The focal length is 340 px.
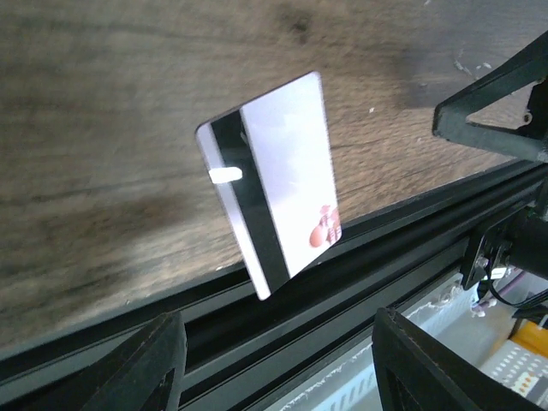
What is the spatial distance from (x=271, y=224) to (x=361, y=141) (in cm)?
6.0

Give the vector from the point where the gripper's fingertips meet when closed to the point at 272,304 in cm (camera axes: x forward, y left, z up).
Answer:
(7.6, 0.3, -1.4)

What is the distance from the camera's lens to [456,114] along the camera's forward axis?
149 millimetres

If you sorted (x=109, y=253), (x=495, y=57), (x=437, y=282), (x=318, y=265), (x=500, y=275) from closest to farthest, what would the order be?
(x=109, y=253) < (x=318, y=265) < (x=495, y=57) < (x=437, y=282) < (x=500, y=275)

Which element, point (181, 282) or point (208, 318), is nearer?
point (181, 282)

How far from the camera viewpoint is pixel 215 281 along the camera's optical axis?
15.3 cm

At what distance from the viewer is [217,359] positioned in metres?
0.146

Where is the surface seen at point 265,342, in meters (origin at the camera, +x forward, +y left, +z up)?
(0.163, 0.006, -0.066)

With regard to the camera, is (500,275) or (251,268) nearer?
(251,268)

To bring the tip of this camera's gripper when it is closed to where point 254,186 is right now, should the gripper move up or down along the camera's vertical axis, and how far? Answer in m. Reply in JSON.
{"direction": "up", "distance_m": 0.043}

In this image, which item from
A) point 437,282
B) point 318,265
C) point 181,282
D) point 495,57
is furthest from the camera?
point 437,282

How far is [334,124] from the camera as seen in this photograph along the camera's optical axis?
14.2 centimetres

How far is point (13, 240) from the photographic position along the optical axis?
84mm

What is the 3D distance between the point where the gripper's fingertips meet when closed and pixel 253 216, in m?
0.049

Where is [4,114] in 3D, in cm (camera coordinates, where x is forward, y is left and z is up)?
(7.4, 6.1, 2.1)

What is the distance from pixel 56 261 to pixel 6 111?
0.040 m

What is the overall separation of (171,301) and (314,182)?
7.6 centimetres

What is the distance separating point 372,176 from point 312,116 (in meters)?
0.059

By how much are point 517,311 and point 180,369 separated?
72.5cm

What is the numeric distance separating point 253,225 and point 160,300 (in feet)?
0.145

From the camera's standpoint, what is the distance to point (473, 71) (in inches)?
8.00

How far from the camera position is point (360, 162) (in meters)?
0.163

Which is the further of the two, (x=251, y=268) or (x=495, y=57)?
(x=495, y=57)

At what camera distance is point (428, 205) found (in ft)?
0.811

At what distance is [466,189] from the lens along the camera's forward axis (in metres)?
0.283

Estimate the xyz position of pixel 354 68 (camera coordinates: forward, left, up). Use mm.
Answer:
(138, -32, 58)

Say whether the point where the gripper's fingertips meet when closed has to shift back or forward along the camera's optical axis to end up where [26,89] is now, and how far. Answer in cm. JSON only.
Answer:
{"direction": "back", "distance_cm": 2.0}
